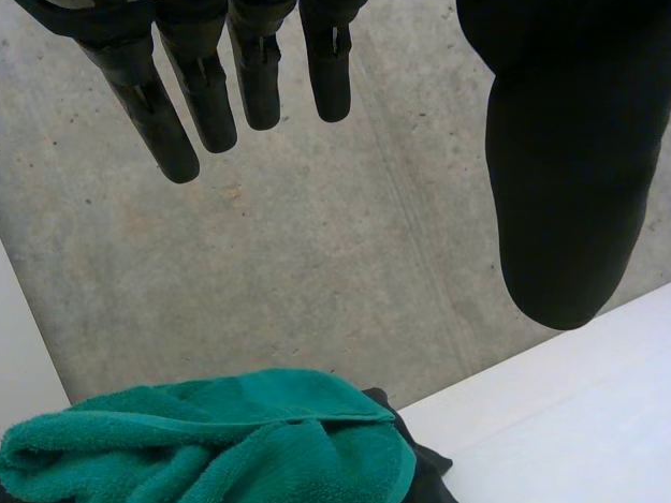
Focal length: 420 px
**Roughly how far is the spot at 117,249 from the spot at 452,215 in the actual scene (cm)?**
I get 51.5 cm.

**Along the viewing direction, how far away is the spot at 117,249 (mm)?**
Maybe 609 mm.

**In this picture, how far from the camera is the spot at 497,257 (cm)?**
Approximately 69.8 cm.

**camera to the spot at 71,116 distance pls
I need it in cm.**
I'd say 60.2 cm.

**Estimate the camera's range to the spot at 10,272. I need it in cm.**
58.1 cm, roughly.

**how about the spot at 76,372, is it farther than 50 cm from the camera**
yes

